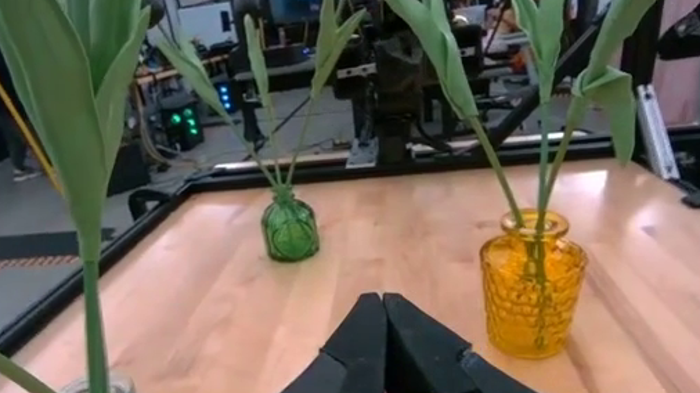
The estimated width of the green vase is 62 millimeters.
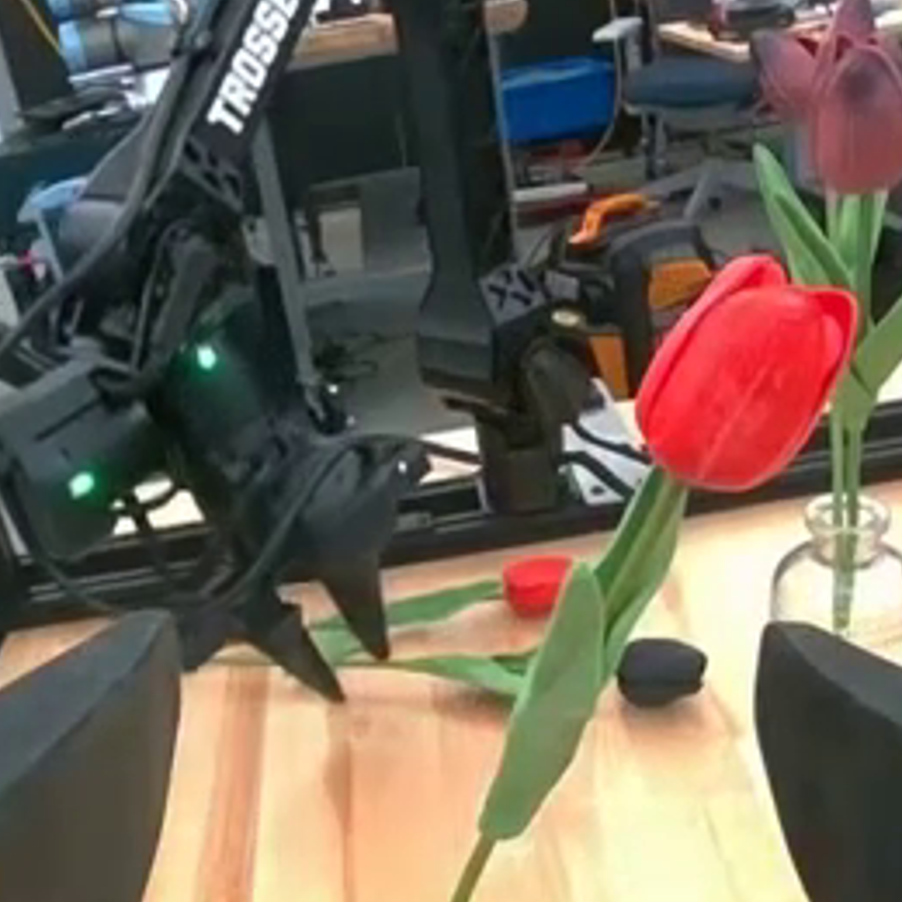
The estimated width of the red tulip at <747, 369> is 32 millimeters.
